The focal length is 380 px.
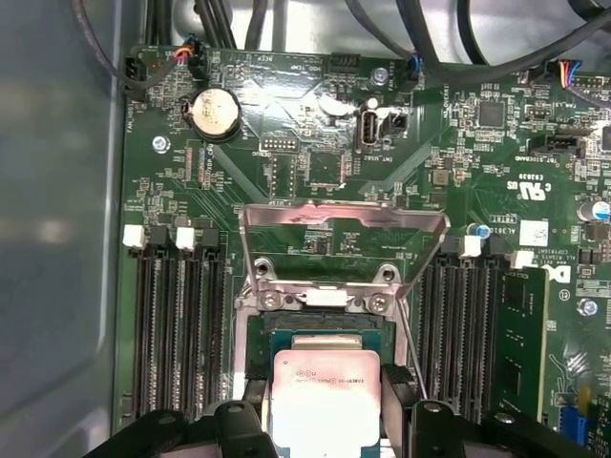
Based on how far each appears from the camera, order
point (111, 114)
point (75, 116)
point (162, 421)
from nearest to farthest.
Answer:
point (162, 421)
point (75, 116)
point (111, 114)

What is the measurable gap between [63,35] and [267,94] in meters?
0.08

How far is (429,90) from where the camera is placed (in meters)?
0.17

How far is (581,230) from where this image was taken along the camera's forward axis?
0.17 meters

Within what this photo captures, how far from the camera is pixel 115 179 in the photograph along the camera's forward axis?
0.16 metres

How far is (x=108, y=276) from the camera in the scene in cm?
16.0

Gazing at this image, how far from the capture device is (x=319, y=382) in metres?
0.15

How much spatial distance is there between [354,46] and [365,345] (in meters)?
0.14

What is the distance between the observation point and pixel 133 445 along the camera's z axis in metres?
0.09

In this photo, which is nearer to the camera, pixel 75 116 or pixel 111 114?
pixel 75 116

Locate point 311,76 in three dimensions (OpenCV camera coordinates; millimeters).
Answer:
(3, -70, 168)

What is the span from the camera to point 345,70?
0.550 ft

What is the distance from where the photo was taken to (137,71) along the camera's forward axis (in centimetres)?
15.6

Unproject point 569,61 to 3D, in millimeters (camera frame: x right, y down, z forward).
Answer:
(109, -71, 153)

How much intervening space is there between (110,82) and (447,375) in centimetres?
19.3

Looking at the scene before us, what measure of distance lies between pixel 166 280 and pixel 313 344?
6.9 centimetres

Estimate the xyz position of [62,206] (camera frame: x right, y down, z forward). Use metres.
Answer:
(-0.082, -0.010, 0.128)

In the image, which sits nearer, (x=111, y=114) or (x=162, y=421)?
(x=162, y=421)

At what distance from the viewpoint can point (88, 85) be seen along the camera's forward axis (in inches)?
5.50

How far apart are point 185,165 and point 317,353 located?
0.10 meters

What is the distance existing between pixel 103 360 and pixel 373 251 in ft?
0.41

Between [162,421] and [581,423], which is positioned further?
[581,423]

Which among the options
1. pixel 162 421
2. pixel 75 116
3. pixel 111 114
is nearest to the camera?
pixel 162 421
